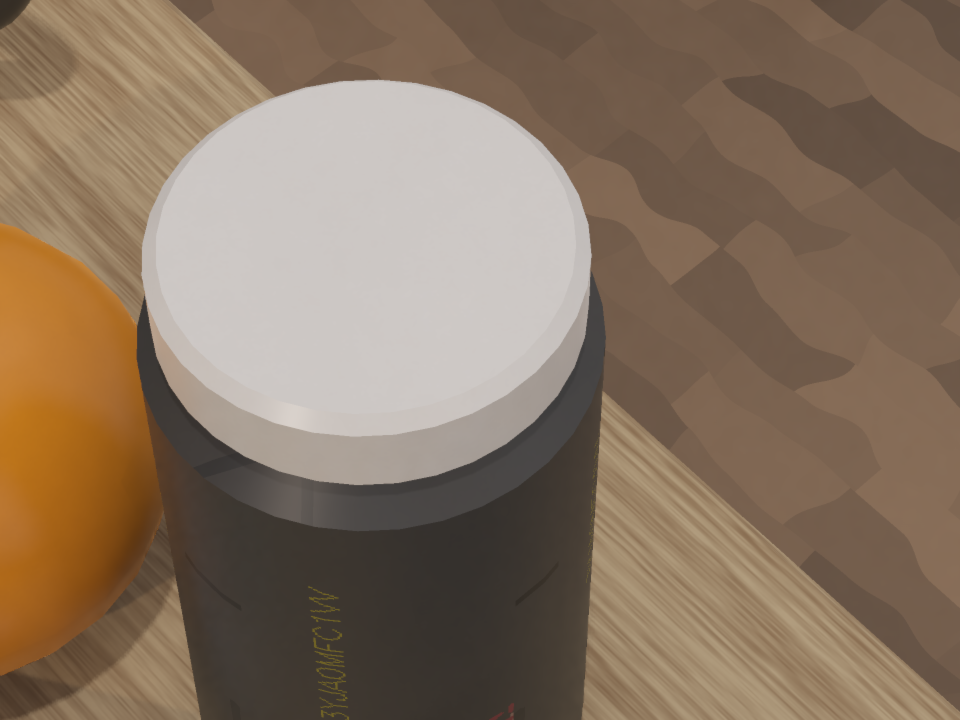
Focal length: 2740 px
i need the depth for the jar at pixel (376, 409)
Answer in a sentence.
In camera coordinates, the jar at pixel (376, 409) has a depth of 0.337 metres.
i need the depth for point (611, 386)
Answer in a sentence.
In camera coordinates, point (611, 386) has a depth of 1.619 metres.
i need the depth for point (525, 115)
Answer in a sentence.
In camera coordinates, point (525, 115) has a depth of 1.740 metres.
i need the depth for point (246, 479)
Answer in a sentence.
In camera coordinates, point (246, 479) has a depth of 0.352 metres.
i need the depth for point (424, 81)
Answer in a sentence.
In camera coordinates, point (424, 81) has a depth of 1.757 metres.
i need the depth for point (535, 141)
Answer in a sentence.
In camera coordinates, point (535, 141) has a depth of 0.363 metres.
